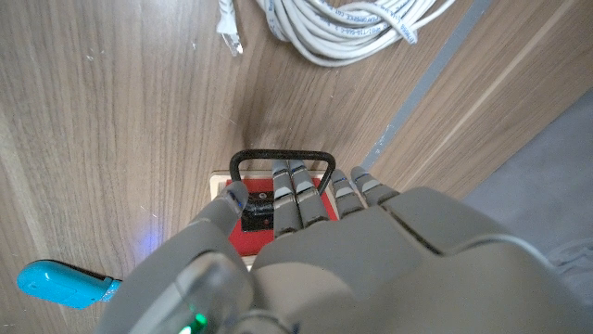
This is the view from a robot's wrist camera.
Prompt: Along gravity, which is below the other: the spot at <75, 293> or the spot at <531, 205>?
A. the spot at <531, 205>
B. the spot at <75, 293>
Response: B

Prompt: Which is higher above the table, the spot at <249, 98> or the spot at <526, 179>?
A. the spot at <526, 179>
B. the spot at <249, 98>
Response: A

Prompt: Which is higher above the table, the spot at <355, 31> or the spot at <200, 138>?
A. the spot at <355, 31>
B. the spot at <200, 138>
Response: A

